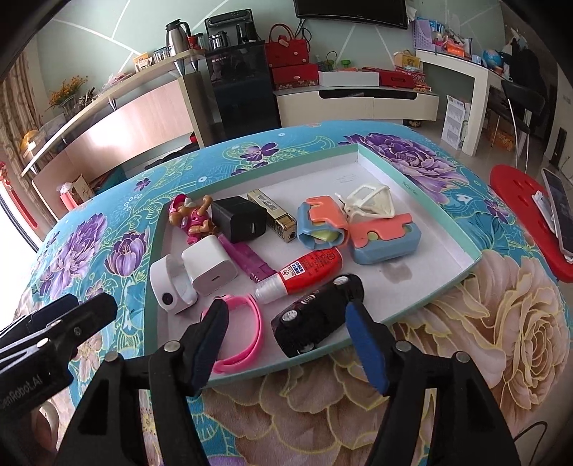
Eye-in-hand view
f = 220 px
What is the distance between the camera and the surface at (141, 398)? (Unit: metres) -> 0.128 metres, roughly.
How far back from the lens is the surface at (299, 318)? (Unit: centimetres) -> The camera is 13.0 centimetres from the surface at (299, 318).
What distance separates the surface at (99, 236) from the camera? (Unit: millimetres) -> Depth: 293 millimetres.
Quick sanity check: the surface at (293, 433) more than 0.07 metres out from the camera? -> Yes
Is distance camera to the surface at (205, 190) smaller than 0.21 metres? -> No
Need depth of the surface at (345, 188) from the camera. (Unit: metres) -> 0.261 metres or so.
